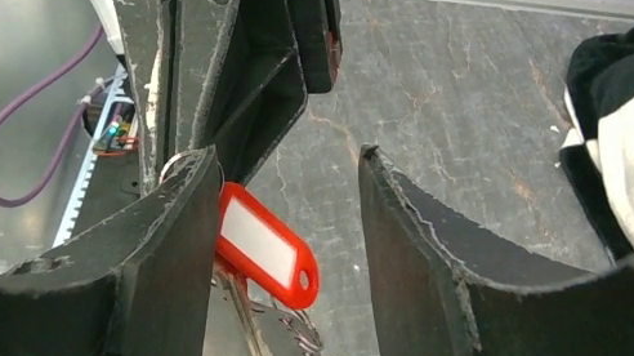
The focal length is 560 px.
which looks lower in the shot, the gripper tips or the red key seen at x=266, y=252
the red key seen at x=266, y=252
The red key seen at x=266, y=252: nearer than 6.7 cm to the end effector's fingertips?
yep
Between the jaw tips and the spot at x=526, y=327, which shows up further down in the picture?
the spot at x=526, y=327
